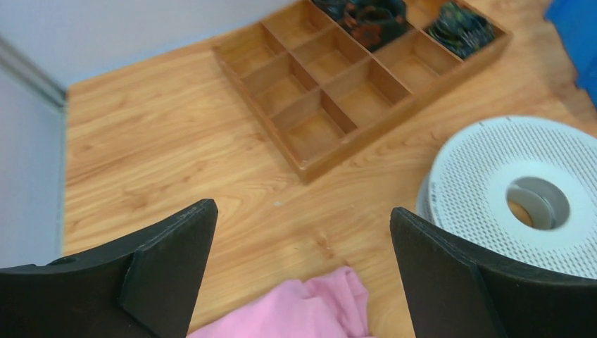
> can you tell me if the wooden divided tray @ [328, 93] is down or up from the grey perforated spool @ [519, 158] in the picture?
up
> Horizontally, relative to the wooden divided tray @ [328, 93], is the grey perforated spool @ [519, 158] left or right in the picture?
right
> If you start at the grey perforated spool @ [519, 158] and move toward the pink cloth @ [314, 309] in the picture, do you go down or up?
down
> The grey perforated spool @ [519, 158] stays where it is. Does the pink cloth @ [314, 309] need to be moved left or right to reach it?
right
